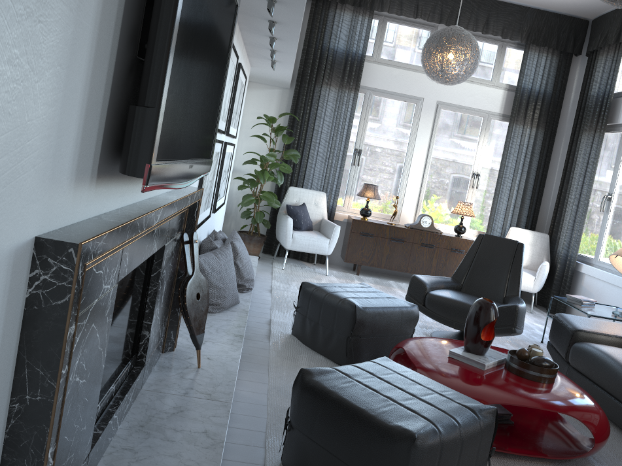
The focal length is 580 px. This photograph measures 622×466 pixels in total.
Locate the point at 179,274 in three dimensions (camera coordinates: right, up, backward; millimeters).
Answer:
(-595, -185, -2645)

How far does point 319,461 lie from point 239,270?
215cm

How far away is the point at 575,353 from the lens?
360cm

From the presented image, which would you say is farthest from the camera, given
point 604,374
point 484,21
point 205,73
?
point 484,21

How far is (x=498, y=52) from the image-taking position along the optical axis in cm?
656

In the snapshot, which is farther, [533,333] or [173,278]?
[533,333]

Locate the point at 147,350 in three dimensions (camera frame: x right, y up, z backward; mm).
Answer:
(-623, -447, -2242)

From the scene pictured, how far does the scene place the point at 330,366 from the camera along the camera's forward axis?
11.0 ft

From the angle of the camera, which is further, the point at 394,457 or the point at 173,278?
the point at 173,278

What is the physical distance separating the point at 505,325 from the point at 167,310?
237 centimetres

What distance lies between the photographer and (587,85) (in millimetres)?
6303

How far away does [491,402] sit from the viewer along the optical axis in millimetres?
2517

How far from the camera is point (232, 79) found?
368 centimetres

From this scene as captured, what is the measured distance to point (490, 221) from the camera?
21.9 feet

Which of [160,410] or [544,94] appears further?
[544,94]

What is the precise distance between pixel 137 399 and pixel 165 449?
0.36m

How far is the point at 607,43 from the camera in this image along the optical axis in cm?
594

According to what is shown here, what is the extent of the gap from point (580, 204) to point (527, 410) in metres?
3.60

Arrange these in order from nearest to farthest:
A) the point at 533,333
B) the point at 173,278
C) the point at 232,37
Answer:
the point at 232,37 < the point at 173,278 < the point at 533,333

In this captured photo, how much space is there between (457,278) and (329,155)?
2.39 m

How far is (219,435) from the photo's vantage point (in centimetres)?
203

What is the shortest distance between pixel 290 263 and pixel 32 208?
210 inches

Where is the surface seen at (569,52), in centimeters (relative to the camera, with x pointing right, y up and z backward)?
(296, 207, -651)
